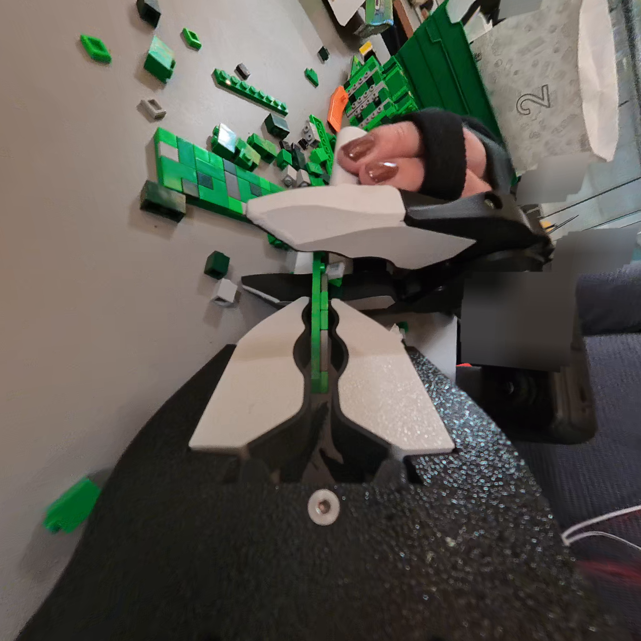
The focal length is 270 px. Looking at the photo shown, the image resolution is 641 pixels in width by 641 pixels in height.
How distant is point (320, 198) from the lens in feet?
0.309

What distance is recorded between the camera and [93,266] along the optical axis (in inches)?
3.83

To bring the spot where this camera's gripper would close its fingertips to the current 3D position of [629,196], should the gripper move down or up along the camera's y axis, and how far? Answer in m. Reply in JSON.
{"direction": "up", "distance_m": 2.107}

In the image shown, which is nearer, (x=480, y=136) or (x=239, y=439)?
(x=239, y=439)

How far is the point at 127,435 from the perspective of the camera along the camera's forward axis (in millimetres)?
91

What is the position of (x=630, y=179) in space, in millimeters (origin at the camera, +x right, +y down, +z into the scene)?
(5178, -2354, 4488)

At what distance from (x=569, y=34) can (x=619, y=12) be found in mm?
6961

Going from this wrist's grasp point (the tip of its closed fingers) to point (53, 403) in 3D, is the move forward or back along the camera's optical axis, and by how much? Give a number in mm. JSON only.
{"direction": "back", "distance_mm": 63}

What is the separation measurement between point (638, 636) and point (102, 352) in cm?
30.3

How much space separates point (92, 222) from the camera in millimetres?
101

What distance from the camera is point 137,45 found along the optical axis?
0.137 meters

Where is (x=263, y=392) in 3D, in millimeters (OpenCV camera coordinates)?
(-16, 21, 77)

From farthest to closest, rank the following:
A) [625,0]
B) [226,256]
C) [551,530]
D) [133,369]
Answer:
[625,0] > [226,256] > [133,369] > [551,530]

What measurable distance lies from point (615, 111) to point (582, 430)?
43.2cm

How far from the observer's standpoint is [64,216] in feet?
0.312

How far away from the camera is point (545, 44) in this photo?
0.322m

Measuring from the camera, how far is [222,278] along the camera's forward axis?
0.126 meters

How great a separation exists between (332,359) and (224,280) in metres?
0.064

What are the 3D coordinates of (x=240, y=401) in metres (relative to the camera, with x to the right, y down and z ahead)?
(-0.022, 0.022, 0.074)

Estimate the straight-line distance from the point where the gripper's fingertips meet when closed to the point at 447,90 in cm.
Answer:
47.8

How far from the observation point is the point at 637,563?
0.161 meters

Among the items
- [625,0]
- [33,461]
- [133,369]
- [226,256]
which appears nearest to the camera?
[33,461]

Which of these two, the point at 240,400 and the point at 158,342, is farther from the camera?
the point at 158,342

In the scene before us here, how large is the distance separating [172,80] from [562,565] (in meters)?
0.234

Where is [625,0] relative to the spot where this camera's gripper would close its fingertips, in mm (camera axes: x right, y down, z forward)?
(4338, -4552, 3685)
